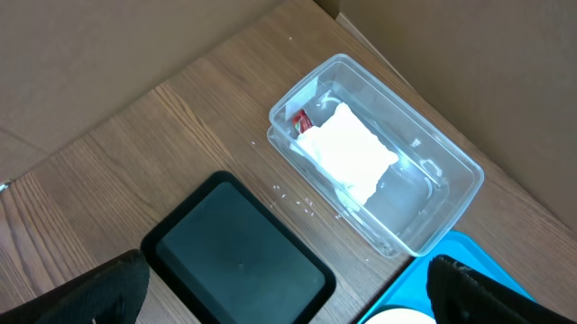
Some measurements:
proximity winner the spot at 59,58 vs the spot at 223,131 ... spot at 59,58
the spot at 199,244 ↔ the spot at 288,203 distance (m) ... 0.166
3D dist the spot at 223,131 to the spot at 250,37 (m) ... 0.228
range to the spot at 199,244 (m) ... 0.488
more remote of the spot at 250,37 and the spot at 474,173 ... spot at 250,37
